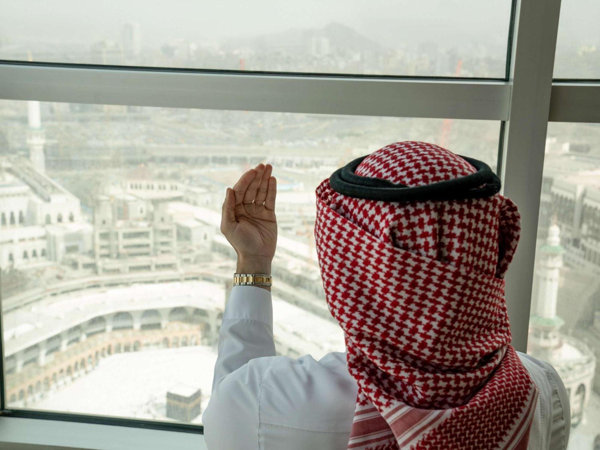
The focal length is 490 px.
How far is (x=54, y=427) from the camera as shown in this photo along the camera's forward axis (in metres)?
1.37

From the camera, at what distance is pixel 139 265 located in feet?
4.30

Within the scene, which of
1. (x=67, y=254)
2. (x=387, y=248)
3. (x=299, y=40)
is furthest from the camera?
(x=67, y=254)

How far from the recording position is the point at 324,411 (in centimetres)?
72

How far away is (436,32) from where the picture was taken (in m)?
1.09

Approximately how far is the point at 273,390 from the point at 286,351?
600 mm

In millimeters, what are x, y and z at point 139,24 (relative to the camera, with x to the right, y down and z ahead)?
(-374, -466, 1131)

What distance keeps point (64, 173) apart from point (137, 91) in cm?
34

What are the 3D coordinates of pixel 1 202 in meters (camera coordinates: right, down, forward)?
(-0.79, -0.06, 1.29)

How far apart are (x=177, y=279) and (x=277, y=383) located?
25.4 inches

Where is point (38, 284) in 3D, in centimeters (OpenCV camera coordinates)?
(-72, 16, 133)

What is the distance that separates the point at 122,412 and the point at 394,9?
1.29m

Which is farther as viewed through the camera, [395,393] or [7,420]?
[7,420]

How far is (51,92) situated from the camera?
3.67 ft

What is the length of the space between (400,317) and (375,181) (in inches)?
7.3

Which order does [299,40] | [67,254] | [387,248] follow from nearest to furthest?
[387,248], [299,40], [67,254]

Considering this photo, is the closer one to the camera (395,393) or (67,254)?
(395,393)

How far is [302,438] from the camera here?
71cm

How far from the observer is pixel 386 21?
3.58 feet

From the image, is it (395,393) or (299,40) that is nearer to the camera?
(395,393)

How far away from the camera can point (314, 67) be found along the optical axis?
1.12 metres

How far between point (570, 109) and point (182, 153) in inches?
35.2

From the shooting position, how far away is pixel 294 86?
3.52 feet
